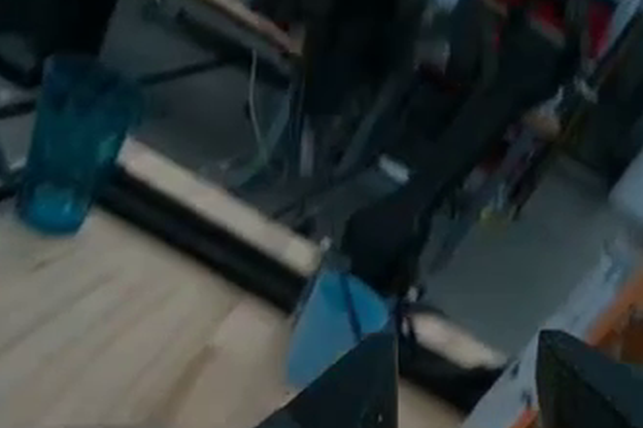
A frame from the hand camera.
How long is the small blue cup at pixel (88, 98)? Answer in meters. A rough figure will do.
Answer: 0.17 metres
